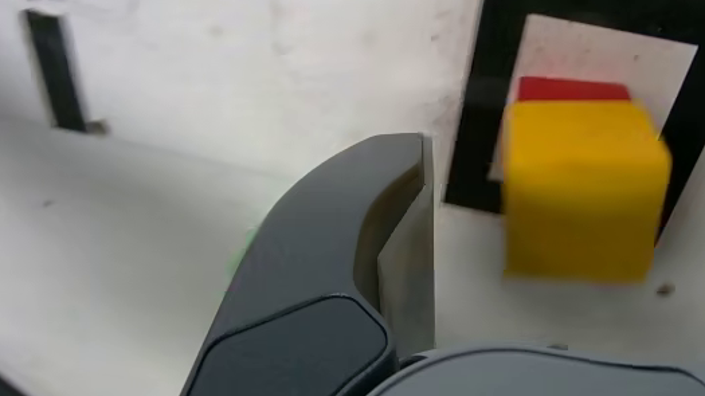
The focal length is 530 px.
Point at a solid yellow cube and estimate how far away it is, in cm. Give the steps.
Pixel: (586, 161)
Endpoints: (504, 191), (665, 191)
Apparent span = 665 - 504 = 161 px
Actual span: about 4.1 cm
Depth = focal length * actual span / apparent span = 530 * 4.1 / 161 = 13.5 cm
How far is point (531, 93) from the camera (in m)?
0.197
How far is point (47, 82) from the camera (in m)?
0.237
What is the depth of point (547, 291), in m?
0.256
